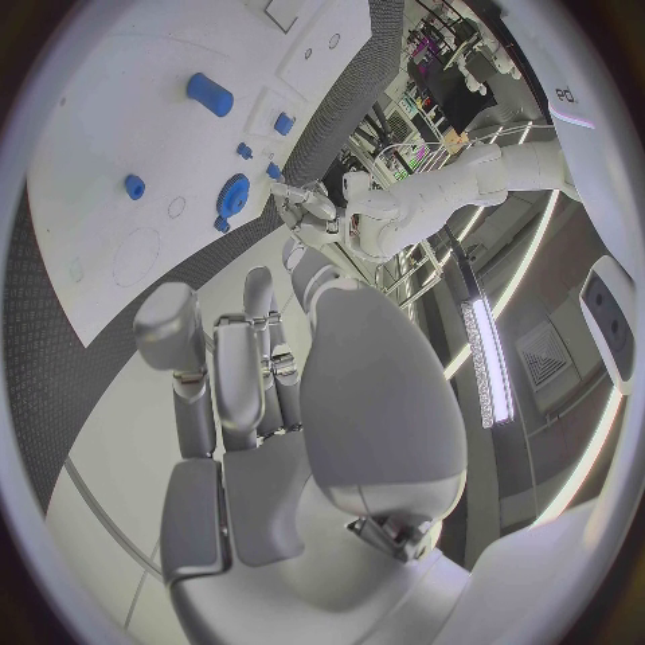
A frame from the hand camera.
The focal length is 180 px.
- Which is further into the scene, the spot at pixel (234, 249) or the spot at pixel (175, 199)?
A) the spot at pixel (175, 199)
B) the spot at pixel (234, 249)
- B) the spot at pixel (234, 249)
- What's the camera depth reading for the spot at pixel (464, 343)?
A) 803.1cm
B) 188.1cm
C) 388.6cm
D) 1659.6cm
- B) 188.1cm
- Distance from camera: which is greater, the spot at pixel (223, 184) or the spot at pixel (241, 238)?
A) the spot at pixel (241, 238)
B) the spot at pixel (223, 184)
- A) the spot at pixel (241, 238)
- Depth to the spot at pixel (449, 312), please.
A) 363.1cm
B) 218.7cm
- B) 218.7cm
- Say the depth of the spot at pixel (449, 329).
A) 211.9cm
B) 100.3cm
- A) 211.9cm
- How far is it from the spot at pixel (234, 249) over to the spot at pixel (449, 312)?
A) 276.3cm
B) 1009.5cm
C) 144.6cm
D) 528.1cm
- A) 276.3cm
